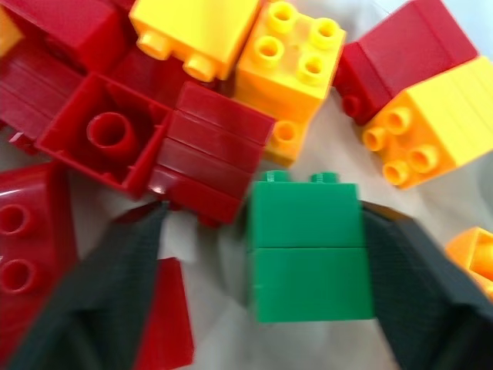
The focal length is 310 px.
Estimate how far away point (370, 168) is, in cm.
12.4
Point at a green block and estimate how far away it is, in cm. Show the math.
Location: (306, 284)
Opposite edges: (310, 248), (312, 320)
Span in pixels = √((312 − 310)² + (320 − 248)²) = 72 px
True span ≈ 1.9 cm
Depth = focal length × true span ÷ span in pixels = 310 × 1.9 ÷ 72 = 8.2 cm
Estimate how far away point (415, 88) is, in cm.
10.1
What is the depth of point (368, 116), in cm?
11.9
